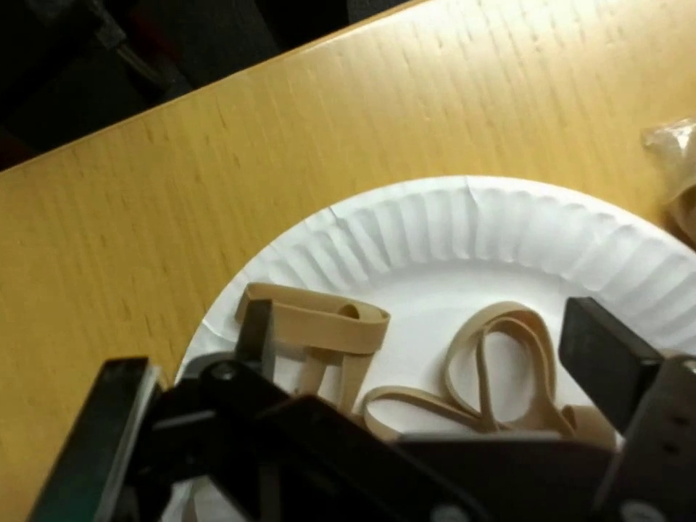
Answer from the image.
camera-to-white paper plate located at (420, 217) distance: 19.7 cm
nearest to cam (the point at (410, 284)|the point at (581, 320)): the point at (581, 320)
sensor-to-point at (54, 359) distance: 21.7 cm
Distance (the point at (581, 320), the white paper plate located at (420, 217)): 6.7 cm
